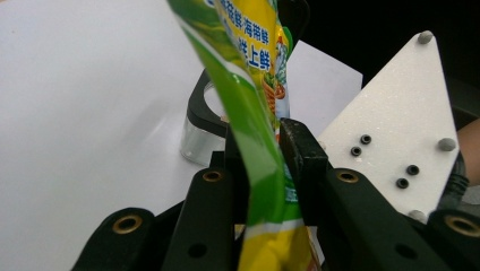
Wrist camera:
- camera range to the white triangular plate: 4.1 in
